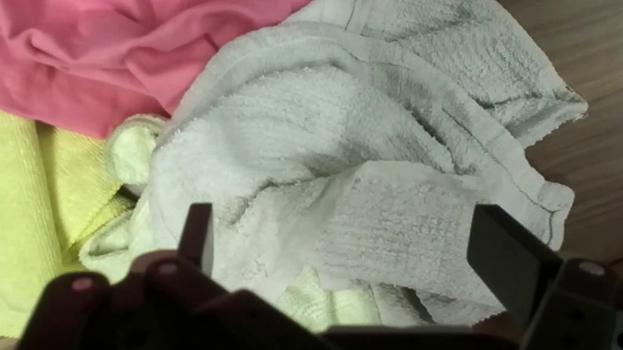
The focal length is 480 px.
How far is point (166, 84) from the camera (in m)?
0.232
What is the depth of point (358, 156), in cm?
21.8
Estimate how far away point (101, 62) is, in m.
0.218
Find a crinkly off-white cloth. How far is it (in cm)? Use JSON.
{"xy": [359, 117], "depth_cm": 21.6}
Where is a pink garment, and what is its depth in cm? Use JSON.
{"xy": [68, 14], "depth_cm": 23.5}
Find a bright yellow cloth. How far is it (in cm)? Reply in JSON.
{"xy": [1, 191], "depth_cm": 24.8}
